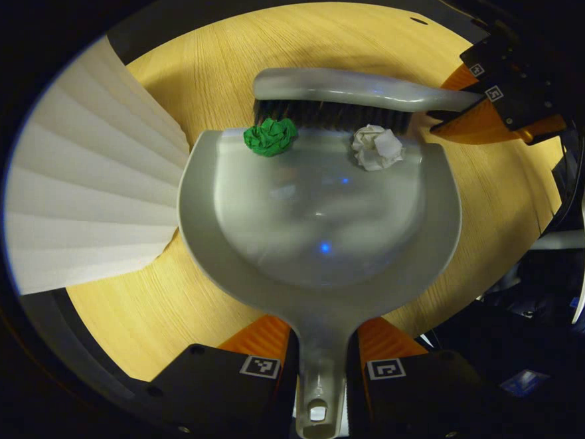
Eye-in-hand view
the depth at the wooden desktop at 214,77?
0.181m

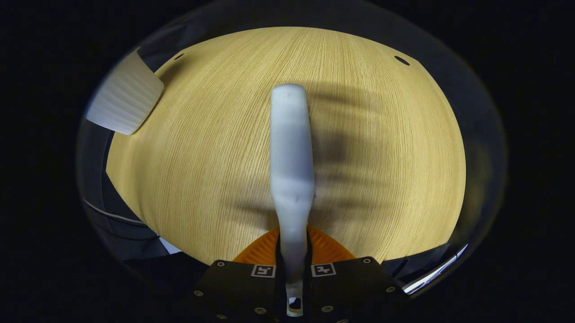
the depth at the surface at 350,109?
0.178m

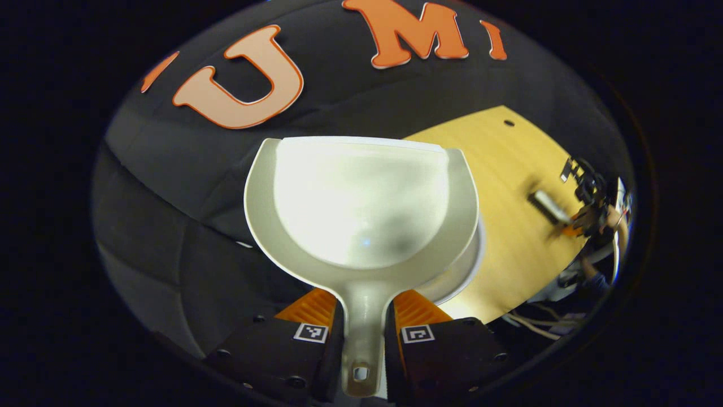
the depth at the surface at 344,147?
0.140m

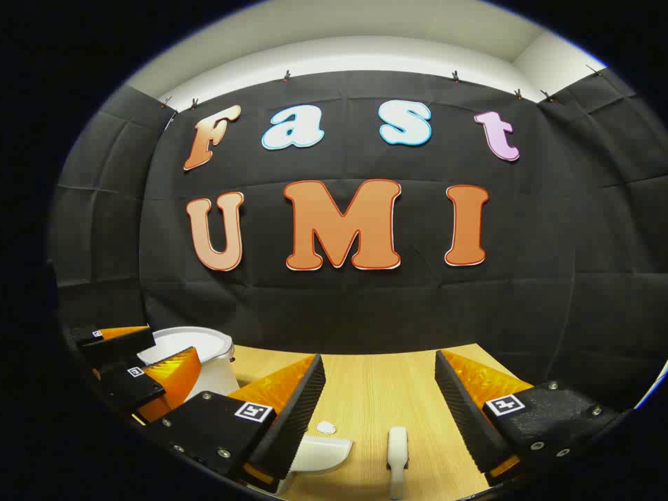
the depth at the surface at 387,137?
0.591m

